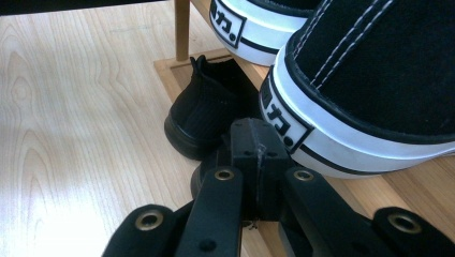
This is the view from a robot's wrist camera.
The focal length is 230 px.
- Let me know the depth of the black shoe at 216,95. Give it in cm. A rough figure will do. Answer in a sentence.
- The camera sees the black shoe at 216,95 at a depth of 22 cm.
